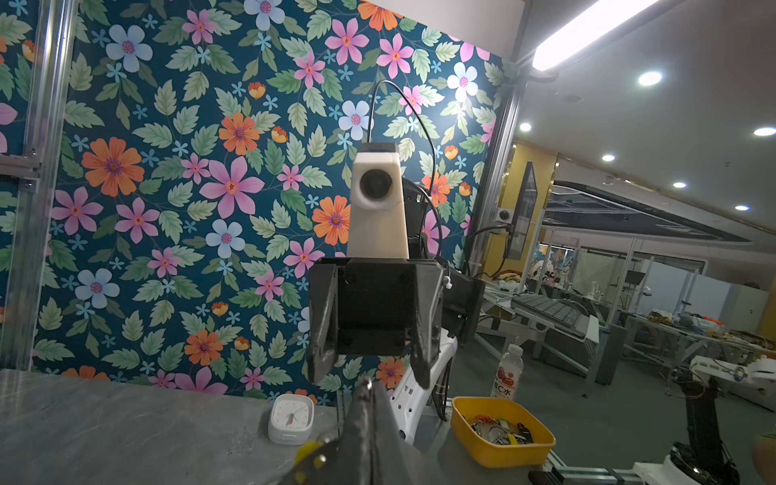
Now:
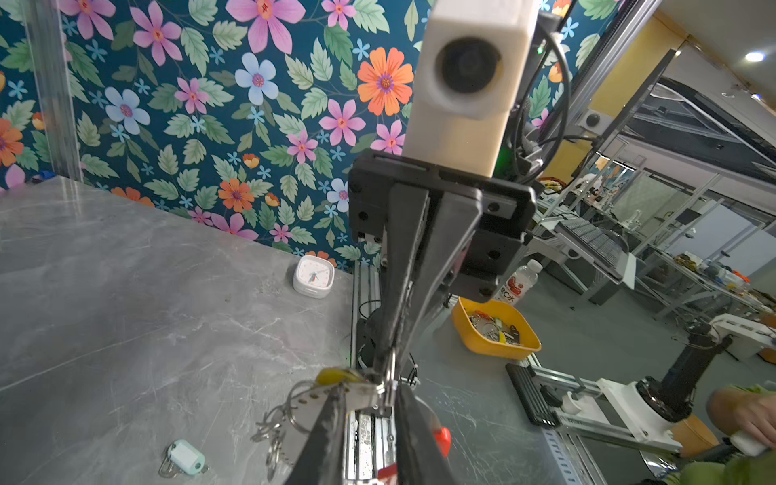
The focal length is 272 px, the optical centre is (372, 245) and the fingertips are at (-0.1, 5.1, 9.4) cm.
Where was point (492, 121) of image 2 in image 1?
[397, 210]
